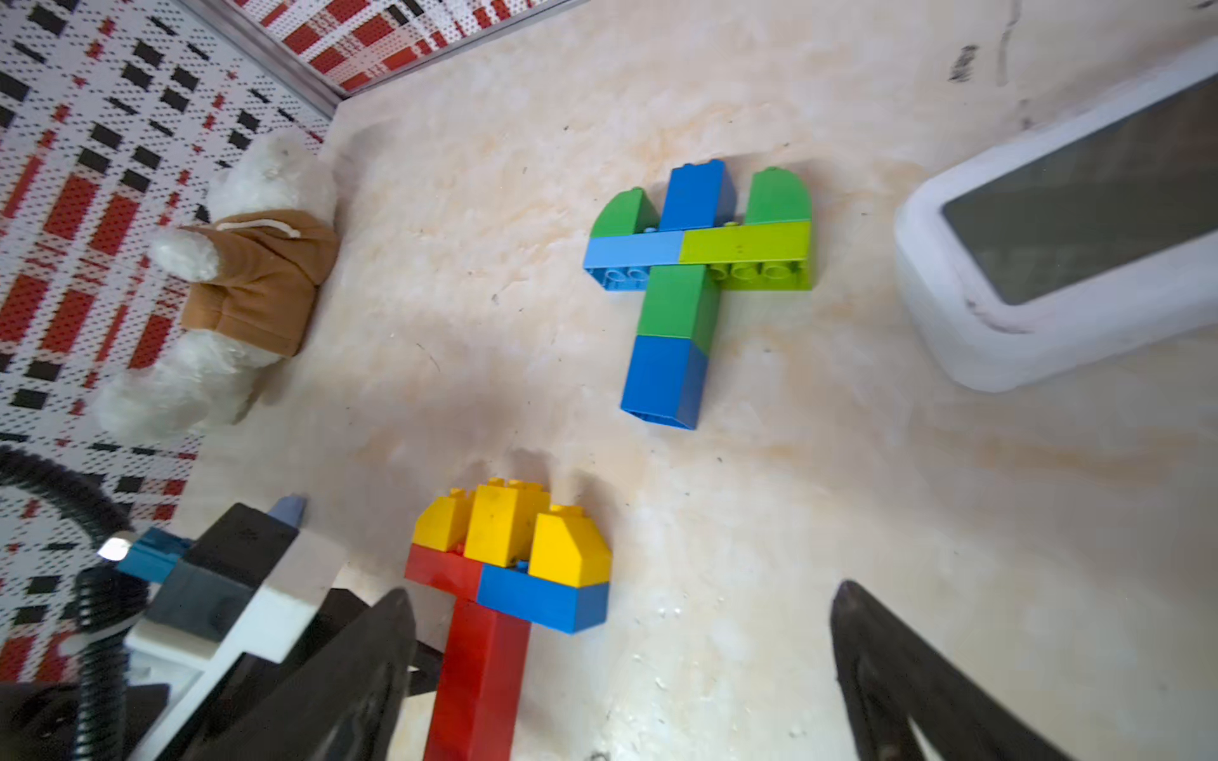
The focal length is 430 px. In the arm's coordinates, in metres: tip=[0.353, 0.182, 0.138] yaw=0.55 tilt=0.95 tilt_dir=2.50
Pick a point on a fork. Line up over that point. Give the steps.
Fork: pixel (509, 572)
Spot straight below the gripper: (738, 590)
Offset right in the picture ≈ -0.113 m
Offset up in the picture ≈ 0.005 m
Picture right, in the arm's axes = (cos(yaw), sin(yaw)) = (cos(0.55), sin(0.55)) = (0.853, 0.523)
Picture up, in the arm's axes = (-sin(yaw), cos(yaw)) = (-0.523, 0.853)
Move = offset right × picture right + offset up × picture up = -0.113 × (0.853, 0.523) + 0.005 × (-0.523, 0.853) = (-0.099, -0.055) m
Target = tip + move = (0.353, 0.182) + (-0.099, -0.055) = (0.254, 0.127) m
Distance to move = √((-0.099)² + (-0.055)²) = 0.113 m
Lined up to begin with (within 0.02 m)? 0.113 ≥ 0.02, so no
